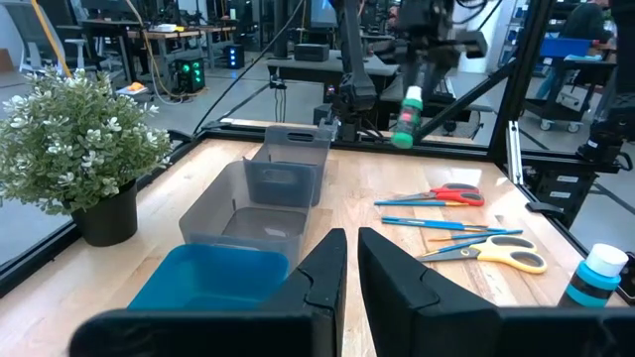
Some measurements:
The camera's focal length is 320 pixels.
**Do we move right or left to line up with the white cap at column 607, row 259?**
right

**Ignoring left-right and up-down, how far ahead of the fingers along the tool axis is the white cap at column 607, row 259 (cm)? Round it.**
17

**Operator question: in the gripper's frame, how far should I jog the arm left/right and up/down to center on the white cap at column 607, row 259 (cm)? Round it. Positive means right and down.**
[27, 12]

